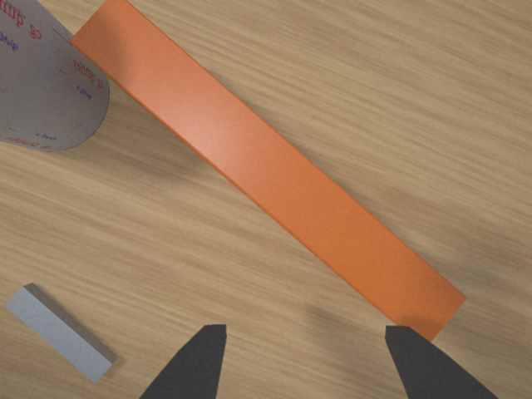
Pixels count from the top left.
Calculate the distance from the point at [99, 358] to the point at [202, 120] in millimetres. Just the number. 147
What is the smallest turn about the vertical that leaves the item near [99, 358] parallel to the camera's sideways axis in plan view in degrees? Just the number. 42
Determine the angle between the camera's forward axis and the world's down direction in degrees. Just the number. 3
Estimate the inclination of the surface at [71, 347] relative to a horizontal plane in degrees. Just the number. 0
